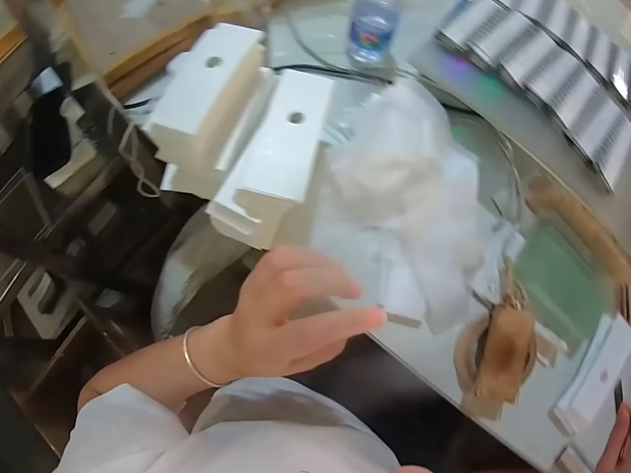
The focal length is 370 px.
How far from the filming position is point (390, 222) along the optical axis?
0.395 metres

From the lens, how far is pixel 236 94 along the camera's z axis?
0.371 m

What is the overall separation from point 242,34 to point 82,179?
1.321 ft

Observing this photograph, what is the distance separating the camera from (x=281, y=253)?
24.3cm

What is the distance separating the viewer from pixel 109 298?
979 mm

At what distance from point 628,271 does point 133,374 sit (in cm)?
61.7

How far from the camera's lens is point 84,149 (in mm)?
491

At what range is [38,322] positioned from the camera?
0.718m

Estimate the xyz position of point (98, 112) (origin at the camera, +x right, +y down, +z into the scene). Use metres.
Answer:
(-0.389, -0.220, 0.550)

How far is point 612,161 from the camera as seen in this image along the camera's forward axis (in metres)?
0.322

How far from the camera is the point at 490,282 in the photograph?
40.1 centimetres

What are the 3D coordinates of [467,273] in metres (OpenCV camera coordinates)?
(0.170, 0.042, 0.388)

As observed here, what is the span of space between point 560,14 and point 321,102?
42.0 cm

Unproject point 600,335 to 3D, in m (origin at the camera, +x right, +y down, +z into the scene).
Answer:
(0.378, 0.132, 0.371)

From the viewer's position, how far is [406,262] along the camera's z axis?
1.277ft

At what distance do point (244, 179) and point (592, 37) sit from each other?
56.3cm

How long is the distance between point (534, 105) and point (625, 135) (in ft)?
0.480

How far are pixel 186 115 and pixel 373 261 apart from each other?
0.250 meters
